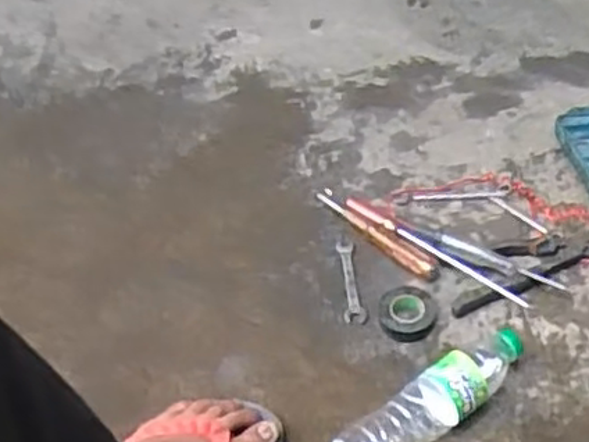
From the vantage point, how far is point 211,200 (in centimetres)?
108.4

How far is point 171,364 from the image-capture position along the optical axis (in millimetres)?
916

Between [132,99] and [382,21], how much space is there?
1.346ft

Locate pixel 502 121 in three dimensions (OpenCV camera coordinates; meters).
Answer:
(0.293, -0.140, 1.157)

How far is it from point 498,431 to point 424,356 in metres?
0.110

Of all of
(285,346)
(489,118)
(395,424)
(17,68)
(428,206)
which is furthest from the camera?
(17,68)

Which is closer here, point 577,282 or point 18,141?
point 577,282

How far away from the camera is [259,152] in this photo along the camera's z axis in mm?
1136

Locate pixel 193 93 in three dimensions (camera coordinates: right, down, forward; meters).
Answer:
(-0.140, -0.183, 1.237)

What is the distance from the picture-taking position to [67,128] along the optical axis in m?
1.179

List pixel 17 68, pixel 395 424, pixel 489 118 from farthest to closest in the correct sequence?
pixel 17 68 > pixel 489 118 > pixel 395 424

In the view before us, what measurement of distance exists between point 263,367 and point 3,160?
1.574ft

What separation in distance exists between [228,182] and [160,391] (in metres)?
0.300

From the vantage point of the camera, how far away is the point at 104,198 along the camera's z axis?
3.603 feet

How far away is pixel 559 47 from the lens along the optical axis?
4.175ft

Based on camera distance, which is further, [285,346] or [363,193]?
[363,193]

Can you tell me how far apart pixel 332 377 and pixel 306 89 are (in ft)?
1.615

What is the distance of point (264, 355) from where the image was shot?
91.6 cm

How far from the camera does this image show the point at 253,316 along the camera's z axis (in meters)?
0.952

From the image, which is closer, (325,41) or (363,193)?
(363,193)

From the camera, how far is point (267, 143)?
45.07 inches

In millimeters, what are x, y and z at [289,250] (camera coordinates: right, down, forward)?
(-3, 34, 1006)

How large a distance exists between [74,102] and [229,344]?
476 mm
